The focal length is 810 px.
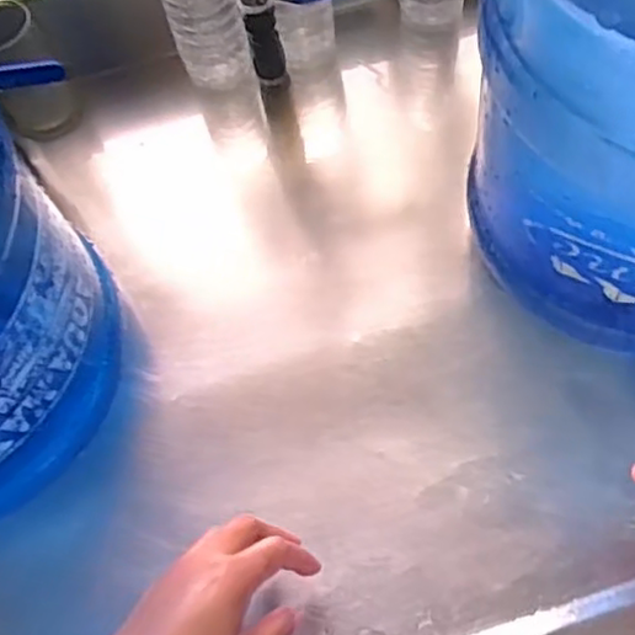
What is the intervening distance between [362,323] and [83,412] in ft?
0.70

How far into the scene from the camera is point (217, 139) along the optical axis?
815 mm

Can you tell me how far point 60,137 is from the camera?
0.78 m

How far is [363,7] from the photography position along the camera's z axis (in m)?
0.79

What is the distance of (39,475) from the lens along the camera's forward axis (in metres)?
0.57

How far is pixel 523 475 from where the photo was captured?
559mm

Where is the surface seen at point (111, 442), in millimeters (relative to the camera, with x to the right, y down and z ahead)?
(-148, 89, 601)

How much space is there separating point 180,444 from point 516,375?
25.0 cm

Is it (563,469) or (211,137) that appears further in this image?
(211,137)

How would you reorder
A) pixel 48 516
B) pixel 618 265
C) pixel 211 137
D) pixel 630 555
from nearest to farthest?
pixel 618 265
pixel 630 555
pixel 48 516
pixel 211 137

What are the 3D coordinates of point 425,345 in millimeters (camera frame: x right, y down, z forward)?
(82, 21, 611)

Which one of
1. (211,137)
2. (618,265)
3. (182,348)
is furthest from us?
(211,137)

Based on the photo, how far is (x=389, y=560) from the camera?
54.3 cm

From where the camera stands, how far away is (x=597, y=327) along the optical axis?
21.25 inches

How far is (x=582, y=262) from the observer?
0.48 m

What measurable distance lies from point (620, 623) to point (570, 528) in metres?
0.07

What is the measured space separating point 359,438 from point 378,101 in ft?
1.73

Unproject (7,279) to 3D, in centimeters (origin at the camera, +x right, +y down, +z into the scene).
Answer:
(-16.5, -2.1, 44.4)

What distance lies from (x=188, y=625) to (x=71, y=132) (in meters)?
0.52

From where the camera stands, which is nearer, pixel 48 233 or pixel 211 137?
pixel 48 233

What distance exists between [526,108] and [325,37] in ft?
1.24

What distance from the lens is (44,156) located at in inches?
30.80

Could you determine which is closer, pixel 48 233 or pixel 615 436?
pixel 48 233
